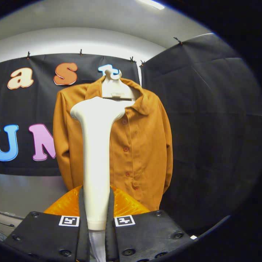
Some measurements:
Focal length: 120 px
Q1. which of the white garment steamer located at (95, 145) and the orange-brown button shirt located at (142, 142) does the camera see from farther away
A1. The orange-brown button shirt.

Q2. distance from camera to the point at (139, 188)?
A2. Approximately 41.5 cm.

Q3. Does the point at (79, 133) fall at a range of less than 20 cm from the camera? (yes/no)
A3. No.

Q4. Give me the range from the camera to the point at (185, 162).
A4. Approximately 81.2 cm.

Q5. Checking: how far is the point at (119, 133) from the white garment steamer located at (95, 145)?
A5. Approximately 26.2 cm.

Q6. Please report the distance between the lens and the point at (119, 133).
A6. Approximately 38.7 cm.

